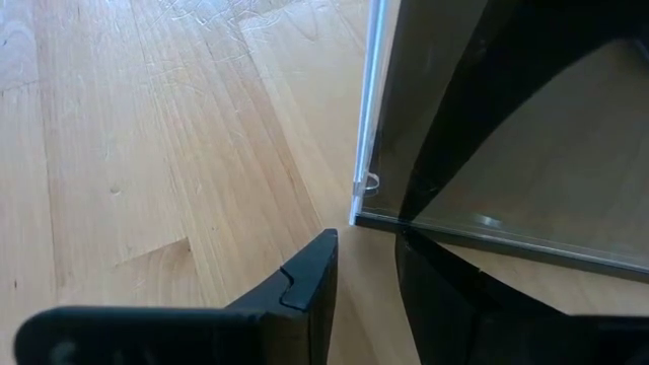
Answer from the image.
The estimated depth of the surface at (265,72) from the camera is 0.147 meters.
The depth of the surface at (603,264) is 0.108 meters.
Looking through the camera, the surface at (309,249) is about 0.086 meters away.
The actual distance between the surface at (603,264) and the surface at (16,181) is close to 0.216 meters.
